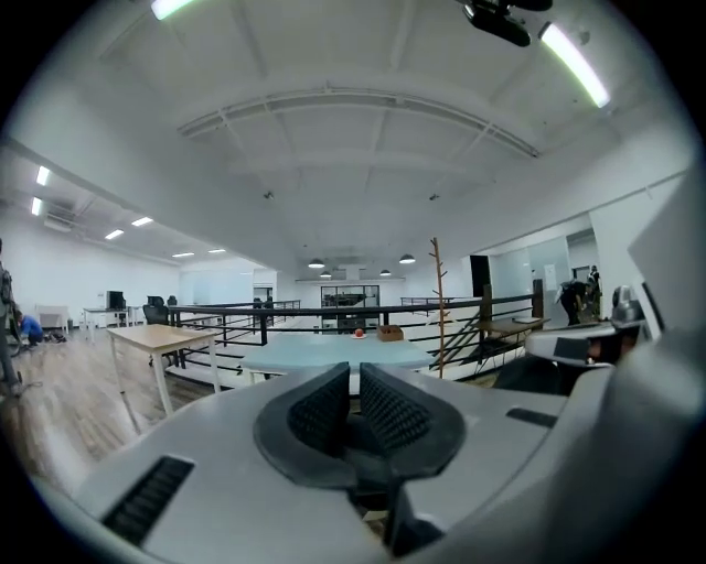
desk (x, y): 330,351
